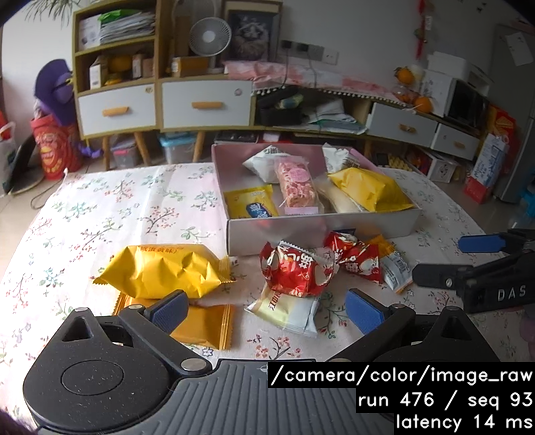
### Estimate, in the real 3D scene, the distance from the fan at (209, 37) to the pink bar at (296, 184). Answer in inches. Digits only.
37.1

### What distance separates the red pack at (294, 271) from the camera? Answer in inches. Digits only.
7.8

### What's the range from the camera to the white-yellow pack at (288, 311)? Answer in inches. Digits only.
7.7

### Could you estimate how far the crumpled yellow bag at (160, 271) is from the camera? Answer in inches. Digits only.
7.1

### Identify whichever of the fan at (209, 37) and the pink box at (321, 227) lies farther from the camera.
fan

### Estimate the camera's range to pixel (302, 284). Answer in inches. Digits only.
7.7

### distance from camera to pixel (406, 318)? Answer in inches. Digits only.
3.2

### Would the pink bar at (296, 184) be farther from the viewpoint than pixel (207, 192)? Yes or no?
no

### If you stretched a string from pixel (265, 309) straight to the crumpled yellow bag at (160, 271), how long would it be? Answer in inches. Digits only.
3.6

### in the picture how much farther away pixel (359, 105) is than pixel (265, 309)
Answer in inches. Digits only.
33.4

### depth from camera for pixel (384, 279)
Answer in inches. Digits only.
9.4

